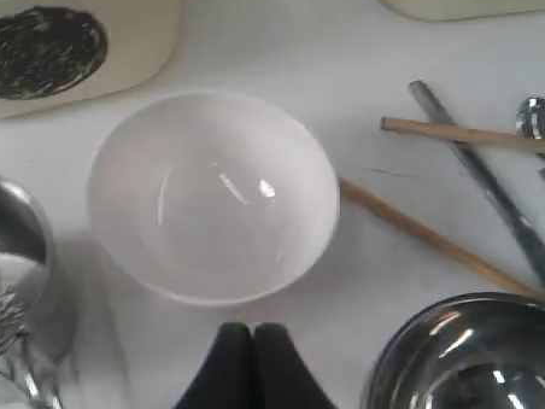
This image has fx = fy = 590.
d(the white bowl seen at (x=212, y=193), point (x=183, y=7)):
5.9 inches
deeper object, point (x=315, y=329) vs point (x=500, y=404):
point (x=315, y=329)
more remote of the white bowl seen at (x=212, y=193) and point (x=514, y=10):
point (x=514, y=10)
